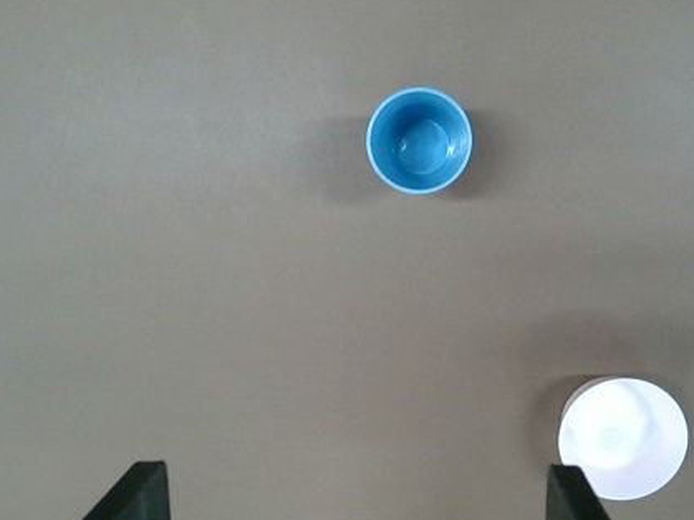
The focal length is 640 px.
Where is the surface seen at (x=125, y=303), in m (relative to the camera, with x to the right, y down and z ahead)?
(-0.220, 0.044, 0.657)

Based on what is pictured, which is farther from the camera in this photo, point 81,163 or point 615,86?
point 81,163

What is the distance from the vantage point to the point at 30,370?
67.9cm

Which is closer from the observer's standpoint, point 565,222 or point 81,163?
point 565,222

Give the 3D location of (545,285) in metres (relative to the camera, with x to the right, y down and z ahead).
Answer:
(0.192, 0.025, 0.607)

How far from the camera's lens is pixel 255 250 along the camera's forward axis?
24.98 inches

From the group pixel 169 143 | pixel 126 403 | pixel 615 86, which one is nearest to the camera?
pixel 615 86

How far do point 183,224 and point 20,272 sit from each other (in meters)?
0.175

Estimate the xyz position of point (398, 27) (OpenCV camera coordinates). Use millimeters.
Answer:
(48, -215, 591)

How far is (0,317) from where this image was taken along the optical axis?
2.213ft

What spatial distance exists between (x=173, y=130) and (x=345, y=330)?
0.834ft

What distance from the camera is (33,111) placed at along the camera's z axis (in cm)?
64.2

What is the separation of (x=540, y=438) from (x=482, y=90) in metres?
0.345

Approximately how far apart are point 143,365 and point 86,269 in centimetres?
11.1

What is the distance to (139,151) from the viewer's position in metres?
0.635

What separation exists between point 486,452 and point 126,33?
0.535m

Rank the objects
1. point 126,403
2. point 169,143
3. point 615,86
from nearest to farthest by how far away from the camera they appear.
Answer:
point 615,86, point 169,143, point 126,403

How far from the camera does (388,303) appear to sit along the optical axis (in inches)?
24.67

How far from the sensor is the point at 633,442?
61.0 centimetres

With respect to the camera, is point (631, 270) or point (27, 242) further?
point (27, 242)

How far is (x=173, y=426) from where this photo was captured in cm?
66.9

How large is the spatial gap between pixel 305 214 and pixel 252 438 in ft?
0.769

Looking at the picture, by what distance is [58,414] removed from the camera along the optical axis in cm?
68.2
